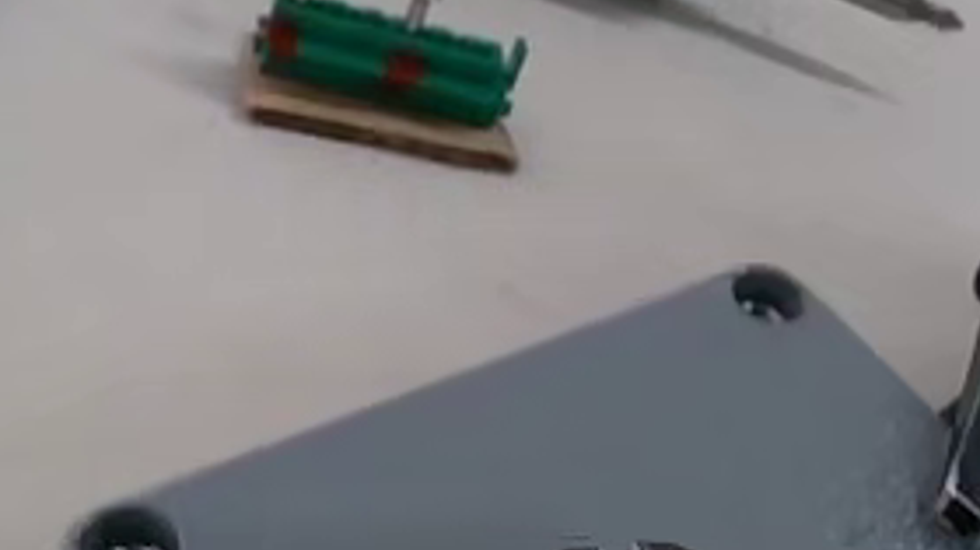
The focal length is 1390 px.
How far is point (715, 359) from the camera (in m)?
0.133
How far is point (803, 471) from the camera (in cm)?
12.5
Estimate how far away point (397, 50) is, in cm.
24.9
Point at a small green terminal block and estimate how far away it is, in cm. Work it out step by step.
Pixel: (341, 47)
Opposite edges: (269, 7), (515, 77)
Apparent span = sqrt((515 - 269)^2 + (77 - 7)^2) = 256 px
True span ≈ 4.6 cm
Depth = focal length * true span / apparent span = 1390 * 4.6 / 256 = 25.0 cm
